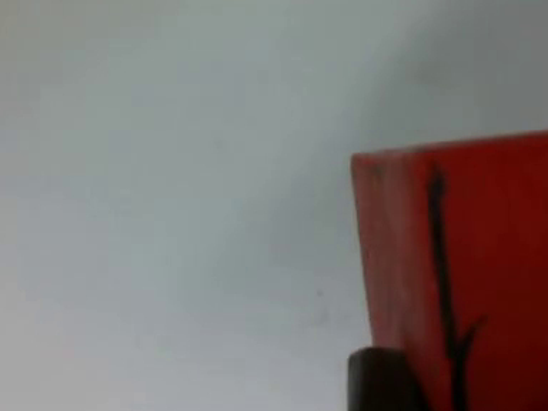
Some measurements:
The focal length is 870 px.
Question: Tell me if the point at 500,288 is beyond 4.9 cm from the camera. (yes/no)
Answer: Yes

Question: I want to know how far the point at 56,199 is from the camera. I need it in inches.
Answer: About 9.3 in

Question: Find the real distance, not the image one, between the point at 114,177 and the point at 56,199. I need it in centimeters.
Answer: About 1.7 cm

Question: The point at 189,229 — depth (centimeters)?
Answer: About 23.6 cm

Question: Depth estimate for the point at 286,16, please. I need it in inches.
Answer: About 9.3 in

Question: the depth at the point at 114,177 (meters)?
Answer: About 0.236 m

